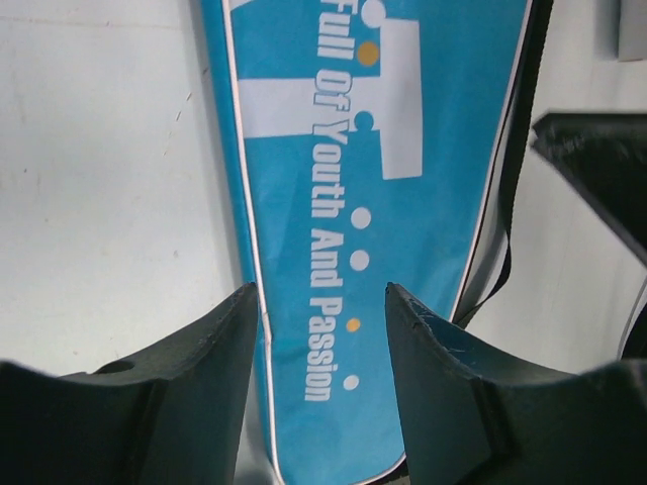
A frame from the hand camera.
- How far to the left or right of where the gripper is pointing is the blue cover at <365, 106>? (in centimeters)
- right 2.3 cm
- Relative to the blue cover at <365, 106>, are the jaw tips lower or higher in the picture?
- lower
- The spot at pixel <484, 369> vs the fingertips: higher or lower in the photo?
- lower
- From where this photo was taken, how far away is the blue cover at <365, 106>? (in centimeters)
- 21.5 cm
